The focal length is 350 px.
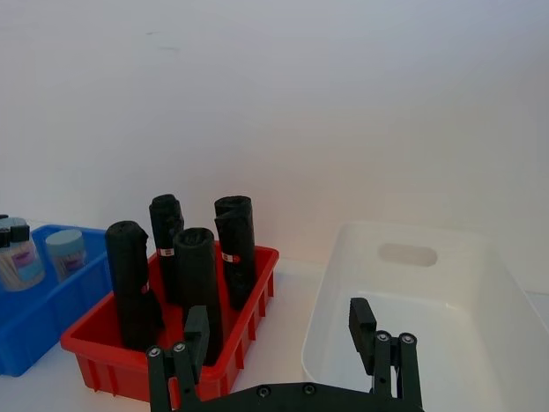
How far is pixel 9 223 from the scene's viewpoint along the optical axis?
0.424 meters

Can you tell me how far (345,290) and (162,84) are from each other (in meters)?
0.438

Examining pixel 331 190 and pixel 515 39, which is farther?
pixel 331 190

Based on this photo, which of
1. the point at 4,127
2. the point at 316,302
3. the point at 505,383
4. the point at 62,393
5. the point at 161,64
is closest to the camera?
the point at 316,302

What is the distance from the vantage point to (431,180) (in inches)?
20.01

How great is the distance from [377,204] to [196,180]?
0.311 m

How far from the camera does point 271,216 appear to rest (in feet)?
1.981

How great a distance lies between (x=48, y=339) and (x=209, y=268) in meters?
0.242

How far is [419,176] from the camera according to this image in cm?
51.1

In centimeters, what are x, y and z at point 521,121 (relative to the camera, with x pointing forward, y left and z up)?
(45.0, -32.1, 11.1)

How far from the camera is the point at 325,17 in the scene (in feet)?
1.533

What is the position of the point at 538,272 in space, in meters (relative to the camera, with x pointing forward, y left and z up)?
(0.516, -0.393, -0.099)

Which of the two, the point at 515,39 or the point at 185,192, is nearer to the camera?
the point at 515,39

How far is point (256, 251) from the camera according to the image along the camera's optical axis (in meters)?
0.520

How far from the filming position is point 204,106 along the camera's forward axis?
56.1 centimetres

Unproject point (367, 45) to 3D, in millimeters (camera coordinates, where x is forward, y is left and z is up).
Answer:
(466, -126, 217)

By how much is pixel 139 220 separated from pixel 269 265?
0.337 m

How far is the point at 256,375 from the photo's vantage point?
15.54 inches

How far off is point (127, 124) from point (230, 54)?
0.232 m

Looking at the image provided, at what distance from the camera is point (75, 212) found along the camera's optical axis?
0.726 meters

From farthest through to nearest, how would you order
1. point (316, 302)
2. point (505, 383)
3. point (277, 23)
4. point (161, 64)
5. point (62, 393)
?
point (161, 64) > point (277, 23) > point (62, 393) > point (505, 383) > point (316, 302)

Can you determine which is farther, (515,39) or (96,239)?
(96,239)

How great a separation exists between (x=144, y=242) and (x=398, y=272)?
0.348 metres
